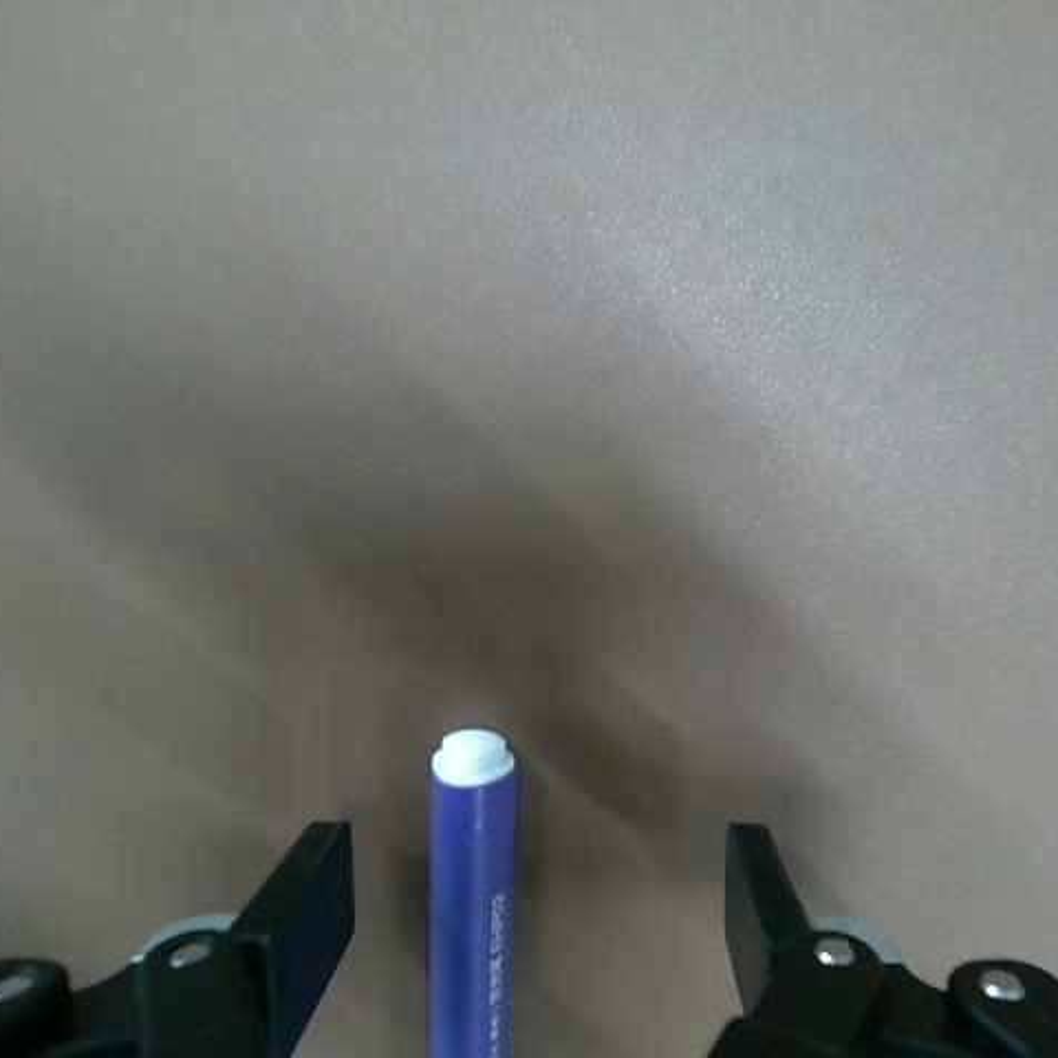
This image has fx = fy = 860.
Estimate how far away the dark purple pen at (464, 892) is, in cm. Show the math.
Actual span ≈ 1.5 cm
Endpoints: (430, 892), (514, 893)
Span in pixels = √((514 - 430)² + (893 - 892)²) = 84 px
Depth = focal length × actual span / span in pixels = 860 × 1.5 / 84 = 15.4 cm
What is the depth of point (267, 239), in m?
0.144
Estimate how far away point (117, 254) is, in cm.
14.5
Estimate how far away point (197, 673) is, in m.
0.159
